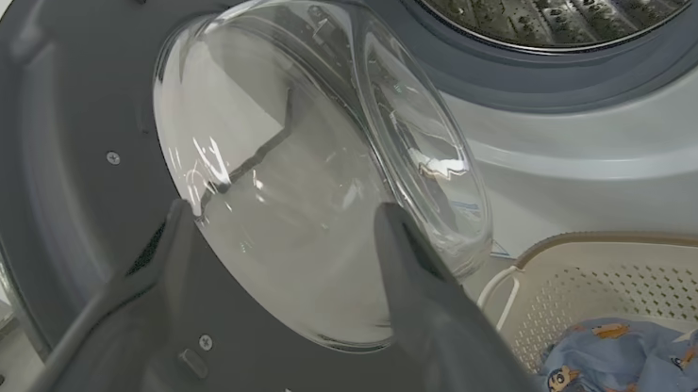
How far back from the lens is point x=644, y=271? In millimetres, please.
561 mm.
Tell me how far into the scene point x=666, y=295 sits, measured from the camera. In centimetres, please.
56.6 cm.
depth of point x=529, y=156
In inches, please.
21.7 in.
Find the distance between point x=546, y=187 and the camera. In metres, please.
0.561 m.
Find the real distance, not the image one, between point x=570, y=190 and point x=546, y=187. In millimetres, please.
24 mm.
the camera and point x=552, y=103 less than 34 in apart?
Yes.
